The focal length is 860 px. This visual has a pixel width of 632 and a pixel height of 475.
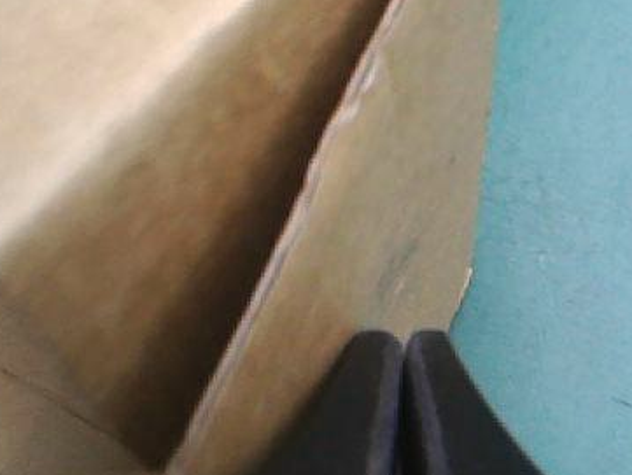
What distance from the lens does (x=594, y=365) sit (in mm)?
261

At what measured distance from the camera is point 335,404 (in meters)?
0.098

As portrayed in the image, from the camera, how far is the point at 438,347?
0.113 metres

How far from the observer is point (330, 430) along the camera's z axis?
93 millimetres

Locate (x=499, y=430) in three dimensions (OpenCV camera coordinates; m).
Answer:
(0.020, 0.020, 0.093)

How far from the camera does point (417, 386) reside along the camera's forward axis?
0.102m

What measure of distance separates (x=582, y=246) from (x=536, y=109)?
0.049 metres

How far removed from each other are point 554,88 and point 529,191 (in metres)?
0.038

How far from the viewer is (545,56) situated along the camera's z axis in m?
0.286

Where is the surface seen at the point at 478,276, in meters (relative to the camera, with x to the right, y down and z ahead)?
(0.052, 0.012, 0.274)

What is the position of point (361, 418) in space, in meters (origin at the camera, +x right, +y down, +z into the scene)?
(0.005, 0.019, 0.095)

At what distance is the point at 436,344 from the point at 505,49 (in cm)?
19.8

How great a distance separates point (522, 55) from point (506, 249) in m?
0.068

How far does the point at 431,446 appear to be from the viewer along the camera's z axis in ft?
0.294

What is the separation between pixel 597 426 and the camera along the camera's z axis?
0.256 metres

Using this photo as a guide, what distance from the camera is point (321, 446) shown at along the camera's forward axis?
90mm
